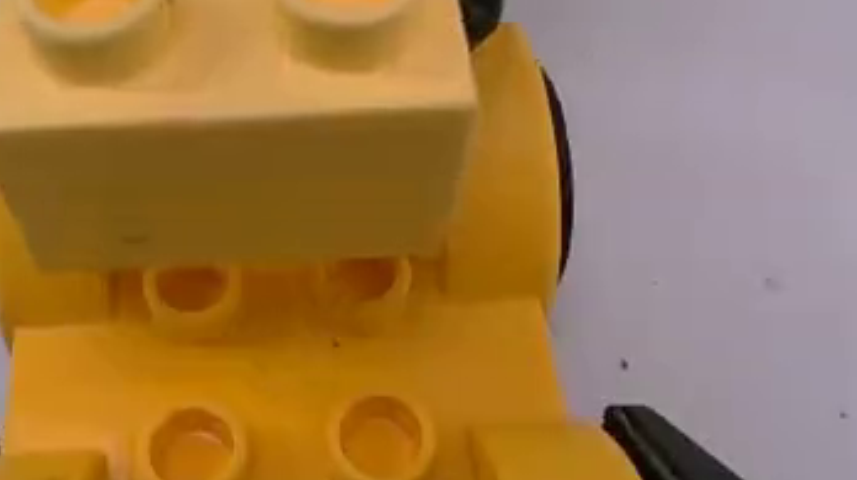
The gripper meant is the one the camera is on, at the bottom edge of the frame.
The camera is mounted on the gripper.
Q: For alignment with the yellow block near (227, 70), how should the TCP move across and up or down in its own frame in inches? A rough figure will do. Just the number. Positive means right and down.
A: 0, -2
